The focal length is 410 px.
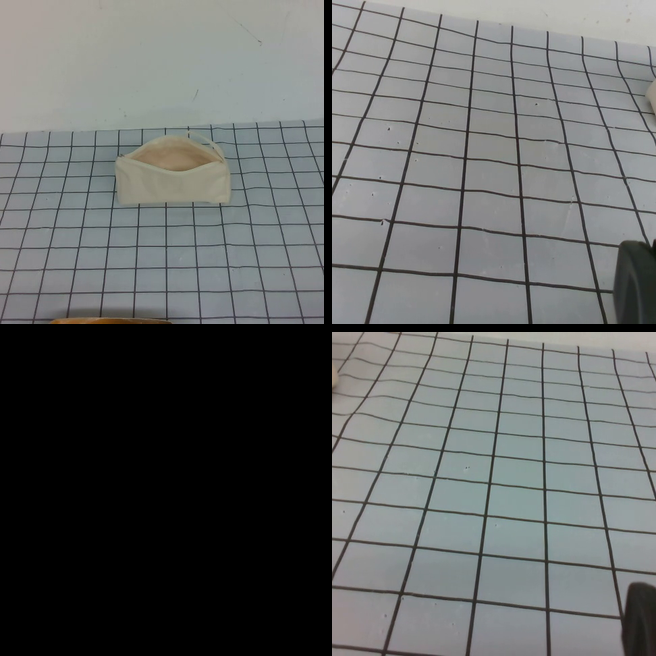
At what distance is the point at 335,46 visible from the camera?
0.551 metres

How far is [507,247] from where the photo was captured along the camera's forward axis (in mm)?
353

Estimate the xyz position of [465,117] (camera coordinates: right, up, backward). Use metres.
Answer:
(-0.034, 0.054, -0.485)

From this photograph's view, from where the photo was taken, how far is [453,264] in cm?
33.2

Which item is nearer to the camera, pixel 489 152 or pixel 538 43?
pixel 489 152

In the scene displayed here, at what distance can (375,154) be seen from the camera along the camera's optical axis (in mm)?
413

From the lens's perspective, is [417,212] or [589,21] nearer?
[417,212]

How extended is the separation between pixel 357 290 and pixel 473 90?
1.012 feet

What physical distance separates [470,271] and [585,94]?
33.3 centimetres

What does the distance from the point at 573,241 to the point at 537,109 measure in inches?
8.16

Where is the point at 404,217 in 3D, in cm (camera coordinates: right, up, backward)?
(-7.9, -4.9, -35.9)

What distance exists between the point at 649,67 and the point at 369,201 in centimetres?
49.6

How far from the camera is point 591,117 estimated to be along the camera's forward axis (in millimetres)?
529

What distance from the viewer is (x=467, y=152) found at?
43.8 cm

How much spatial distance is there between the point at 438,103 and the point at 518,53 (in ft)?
0.636

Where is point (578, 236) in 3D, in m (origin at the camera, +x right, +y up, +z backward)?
(0.078, -0.069, -0.378)

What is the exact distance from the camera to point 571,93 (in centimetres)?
56.7

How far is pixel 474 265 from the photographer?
33.4cm

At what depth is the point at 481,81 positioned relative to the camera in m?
0.553

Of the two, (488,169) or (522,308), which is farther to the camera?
(488,169)

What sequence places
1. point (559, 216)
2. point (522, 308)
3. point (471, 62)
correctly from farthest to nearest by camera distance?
point (471, 62), point (559, 216), point (522, 308)

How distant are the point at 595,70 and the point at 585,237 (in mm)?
331

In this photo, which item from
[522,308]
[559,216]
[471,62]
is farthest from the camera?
[471,62]
